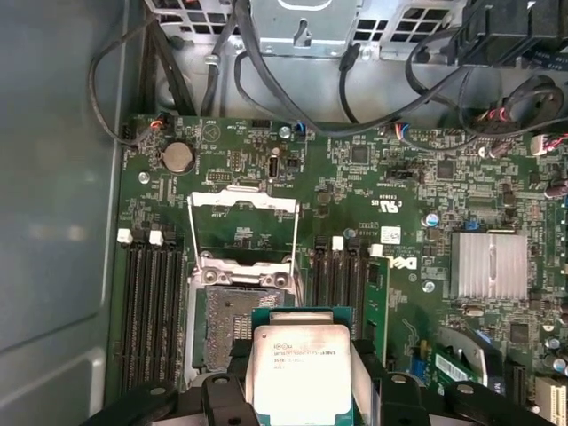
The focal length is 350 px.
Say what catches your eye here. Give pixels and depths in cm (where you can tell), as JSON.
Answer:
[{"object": "cpu cover", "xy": [244, 197]}, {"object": "finned heatsink", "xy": [488, 264], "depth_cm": 22.2}]

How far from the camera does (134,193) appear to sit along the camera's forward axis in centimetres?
24.0

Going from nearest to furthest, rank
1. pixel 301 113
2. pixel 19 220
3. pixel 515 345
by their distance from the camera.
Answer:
pixel 19 220
pixel 301 113
pixel 515 345

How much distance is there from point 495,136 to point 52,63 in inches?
10.31

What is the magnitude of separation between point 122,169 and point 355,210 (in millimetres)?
162

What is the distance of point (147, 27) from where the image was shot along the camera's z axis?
249 millimetres

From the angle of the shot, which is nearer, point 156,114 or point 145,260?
point 145,260

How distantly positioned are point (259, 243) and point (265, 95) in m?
0.108

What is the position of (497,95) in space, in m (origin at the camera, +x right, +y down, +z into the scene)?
(0.149, -0.084, 0.241)

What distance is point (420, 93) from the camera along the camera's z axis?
0.231 m

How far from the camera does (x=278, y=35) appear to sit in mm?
160

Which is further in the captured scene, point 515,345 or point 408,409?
point 515,345

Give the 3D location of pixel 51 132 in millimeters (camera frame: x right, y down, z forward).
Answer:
(-114, -42, 173)

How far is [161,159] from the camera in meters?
0.233

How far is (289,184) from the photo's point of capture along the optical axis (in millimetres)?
239

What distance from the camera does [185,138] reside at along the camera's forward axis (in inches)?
9.51

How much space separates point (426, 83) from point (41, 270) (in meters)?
0.269

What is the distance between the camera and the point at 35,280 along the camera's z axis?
0.168m
